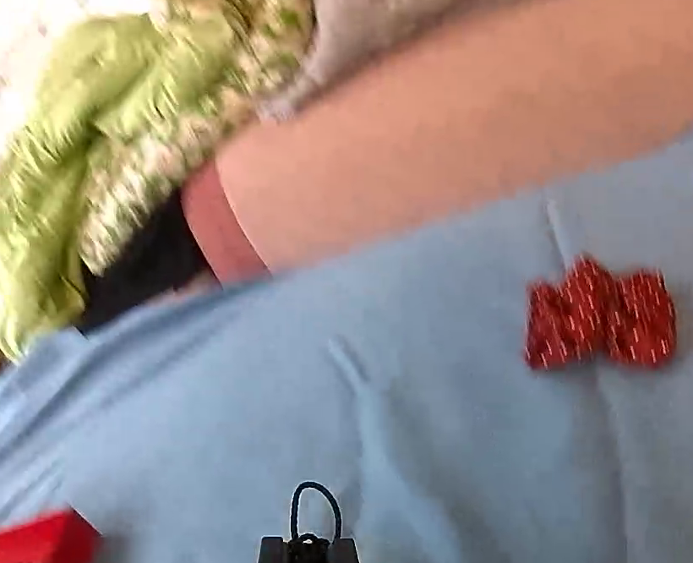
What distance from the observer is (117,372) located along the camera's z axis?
0.59m

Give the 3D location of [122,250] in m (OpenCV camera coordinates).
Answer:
(-0.328, -0.058, 0.723)

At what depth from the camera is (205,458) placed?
363 mm

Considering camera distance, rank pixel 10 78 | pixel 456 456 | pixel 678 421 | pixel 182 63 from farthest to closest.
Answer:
1. pixel 10 78
2. pixel 182 63
3. pixel 456 456
4. pixel 678 421

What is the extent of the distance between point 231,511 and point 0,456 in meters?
0.46

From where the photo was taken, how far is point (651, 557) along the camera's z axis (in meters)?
0.16

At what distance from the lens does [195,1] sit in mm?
553

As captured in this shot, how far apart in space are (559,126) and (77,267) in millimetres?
718

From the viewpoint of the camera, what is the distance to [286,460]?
32.1 cm

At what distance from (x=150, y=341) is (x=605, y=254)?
0.52m

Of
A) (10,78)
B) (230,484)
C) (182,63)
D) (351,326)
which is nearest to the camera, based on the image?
(230,484)

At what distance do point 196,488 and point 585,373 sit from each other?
27.1 cm

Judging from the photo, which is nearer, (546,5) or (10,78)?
(546,5)

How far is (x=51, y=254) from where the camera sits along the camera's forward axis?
723 mm

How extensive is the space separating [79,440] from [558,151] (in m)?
0.60

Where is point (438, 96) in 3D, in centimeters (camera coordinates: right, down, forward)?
(9.9, -20.3, 53.2)

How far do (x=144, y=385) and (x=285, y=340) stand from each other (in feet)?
0.62

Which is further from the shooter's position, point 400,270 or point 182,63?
point 182,63

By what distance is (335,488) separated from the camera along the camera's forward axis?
0.918 feet

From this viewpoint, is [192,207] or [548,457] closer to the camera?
[548,457]

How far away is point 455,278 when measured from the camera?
417mm

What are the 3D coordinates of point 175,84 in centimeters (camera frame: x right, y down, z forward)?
(-19.9, -25.4, 58.8)

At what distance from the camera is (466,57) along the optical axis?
1.697 feet
